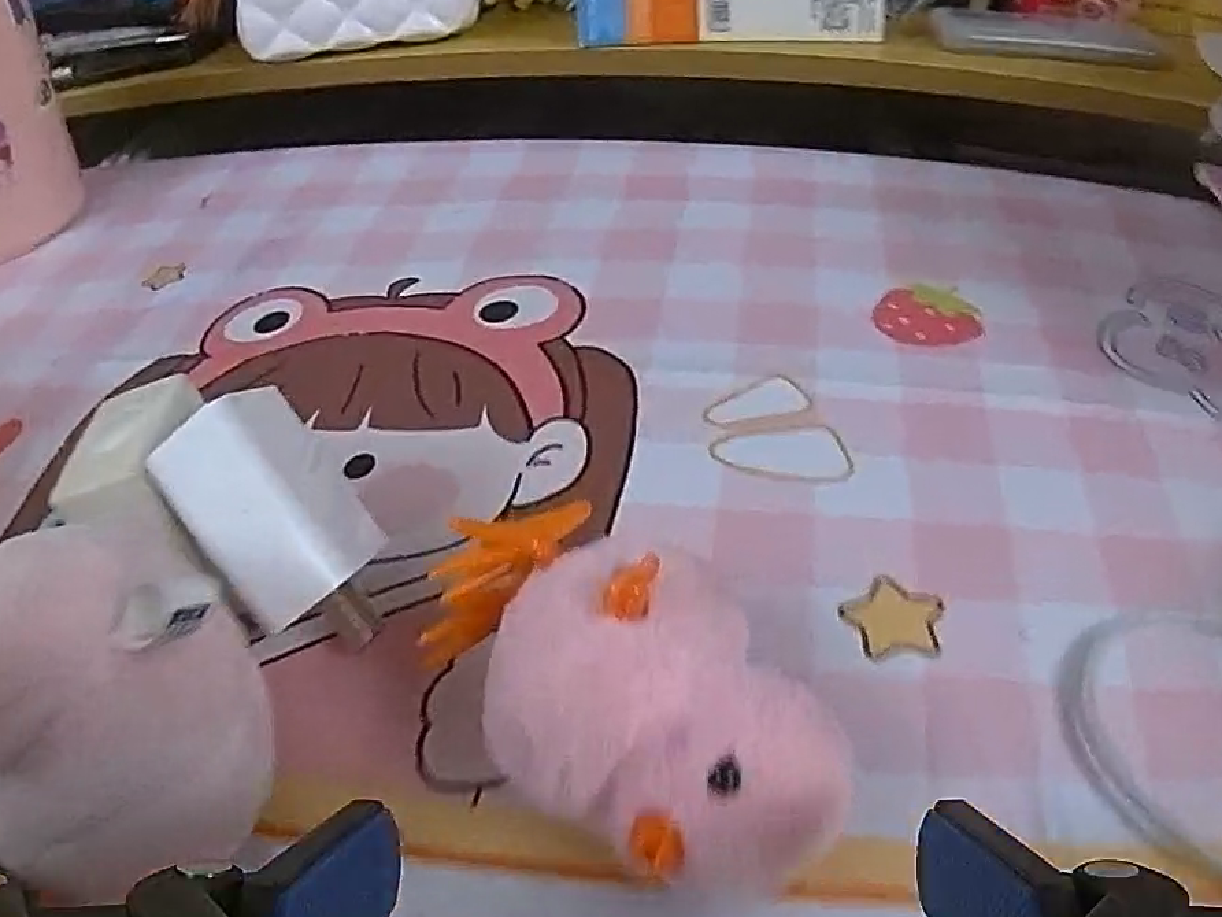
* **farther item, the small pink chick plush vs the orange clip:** The orange clip
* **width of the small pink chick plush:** 0.047 m
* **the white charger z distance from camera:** 0.209 m
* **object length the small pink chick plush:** 0.072 m
